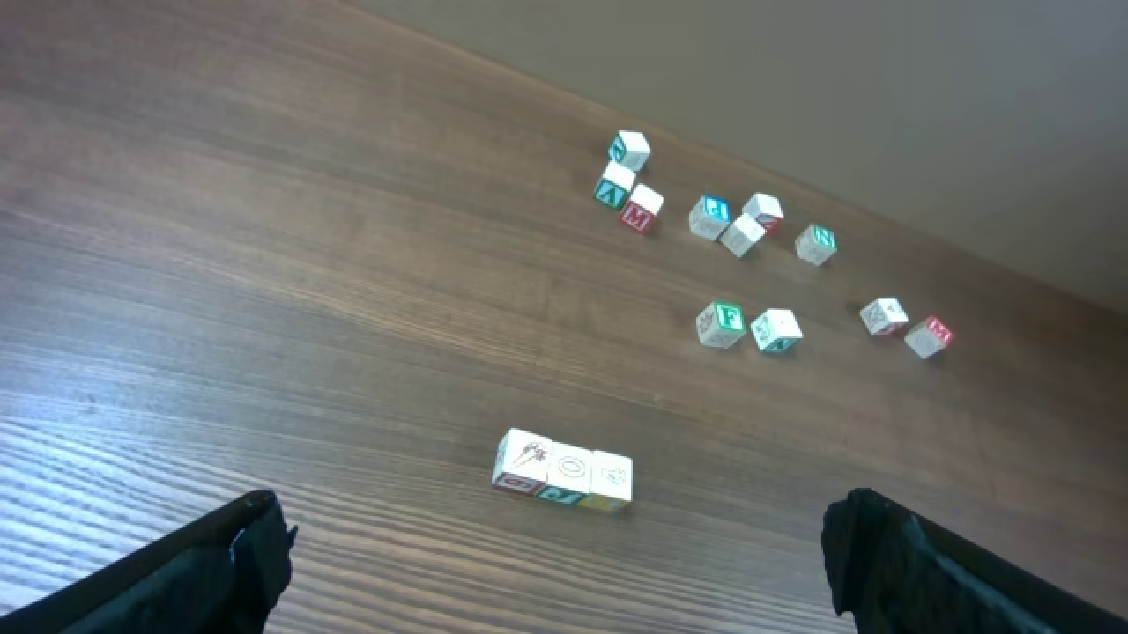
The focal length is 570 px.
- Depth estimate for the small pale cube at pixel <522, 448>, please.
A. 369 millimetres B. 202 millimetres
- A
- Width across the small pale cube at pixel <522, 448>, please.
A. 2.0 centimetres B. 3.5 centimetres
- B
